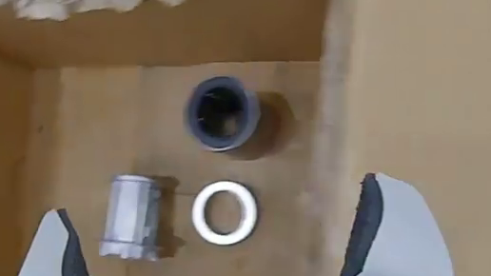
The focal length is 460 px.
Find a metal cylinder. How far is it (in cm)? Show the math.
Position in the image: (132, 223)
Edge pixels: (128, 258), (133, 175)
Size in the image = √((133 - 128)² + (258 - 175)²) = 83 px
True size ≈ 6.5 cm
Depth = focal length × true size / size in the image = 460 × 6.5 / 83 = 36.0 cm
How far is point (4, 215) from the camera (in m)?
0.390
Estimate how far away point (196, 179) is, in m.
0.383
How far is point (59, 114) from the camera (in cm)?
42.1
